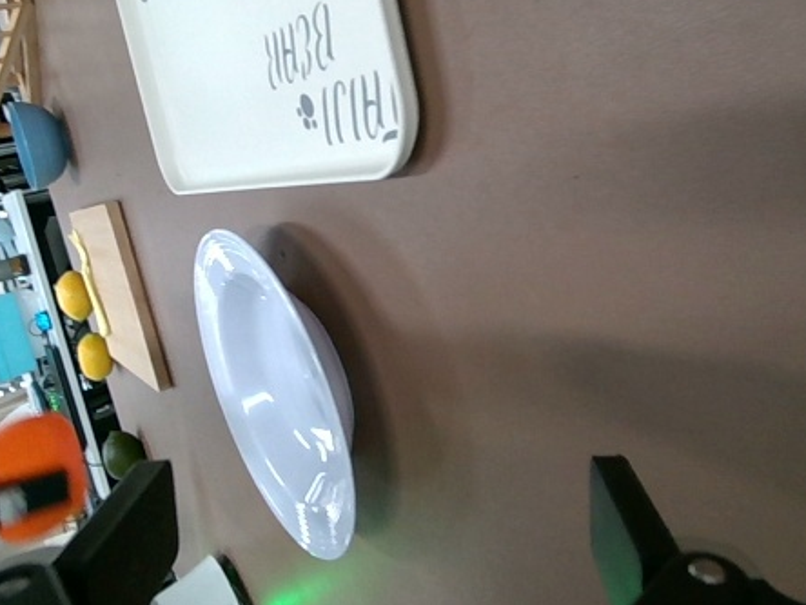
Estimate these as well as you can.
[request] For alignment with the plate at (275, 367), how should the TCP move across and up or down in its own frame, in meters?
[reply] Left by 0.10 meters, down by 0.09 meters.
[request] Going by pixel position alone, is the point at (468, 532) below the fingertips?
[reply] Yes.
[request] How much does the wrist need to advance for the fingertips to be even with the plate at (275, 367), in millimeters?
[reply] 326 millimeters.
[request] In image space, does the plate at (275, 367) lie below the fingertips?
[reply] No.
